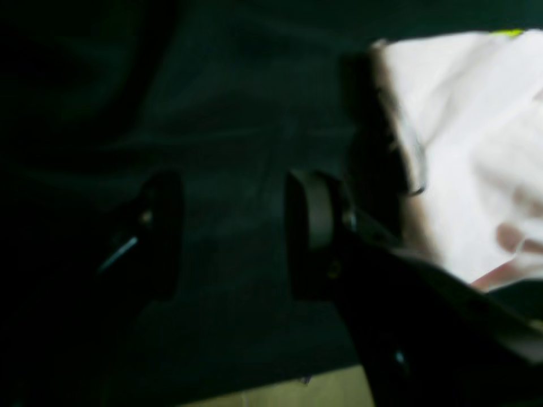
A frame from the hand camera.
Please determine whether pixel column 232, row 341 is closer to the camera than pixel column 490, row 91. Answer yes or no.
Yes.
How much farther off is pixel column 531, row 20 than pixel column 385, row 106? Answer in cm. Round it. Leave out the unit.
4
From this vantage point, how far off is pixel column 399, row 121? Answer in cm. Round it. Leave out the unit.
21
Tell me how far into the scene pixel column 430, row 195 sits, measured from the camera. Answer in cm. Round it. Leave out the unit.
22
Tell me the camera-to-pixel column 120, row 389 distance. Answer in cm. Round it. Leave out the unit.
18
